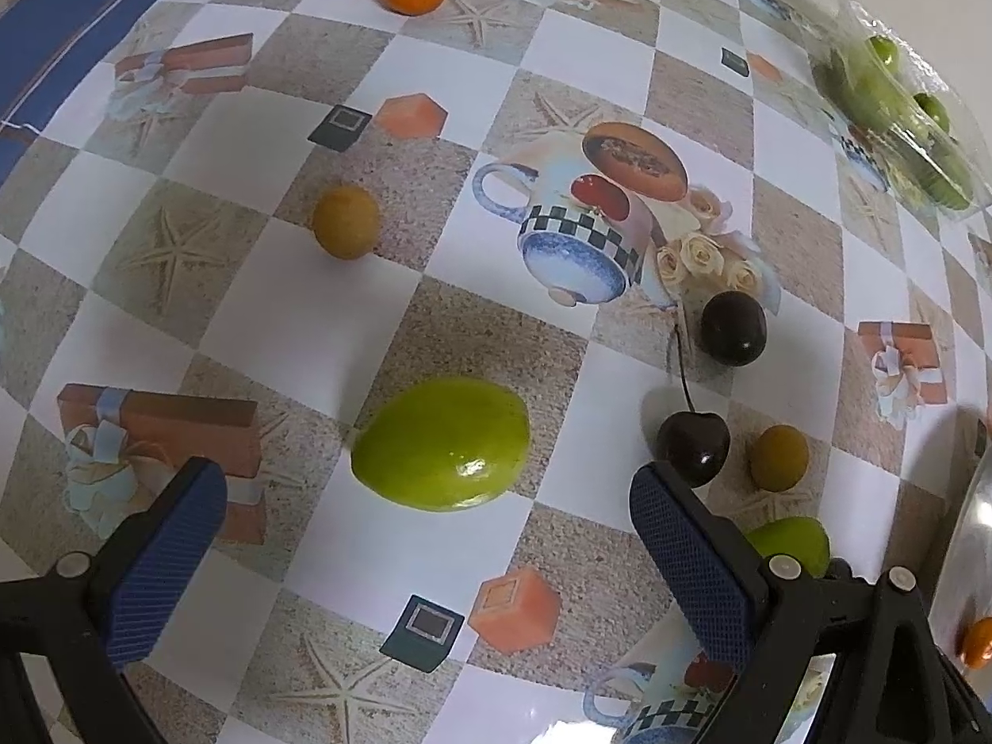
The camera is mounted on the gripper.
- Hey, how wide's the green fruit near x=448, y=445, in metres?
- About 0.049 m.
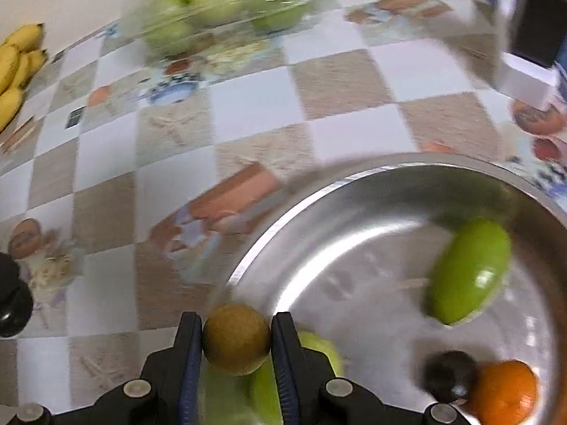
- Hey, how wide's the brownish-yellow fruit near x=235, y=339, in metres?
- About 0.025 m.
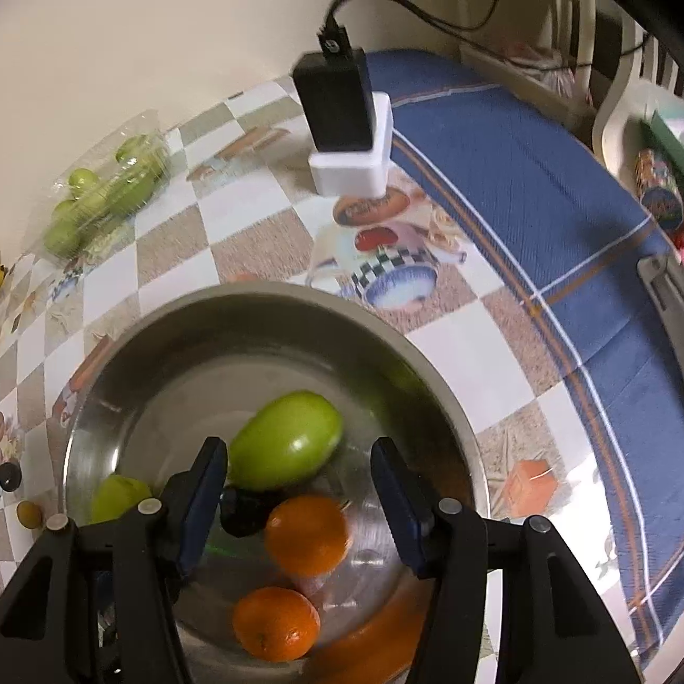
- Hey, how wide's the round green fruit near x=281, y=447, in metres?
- About 0.036 m.
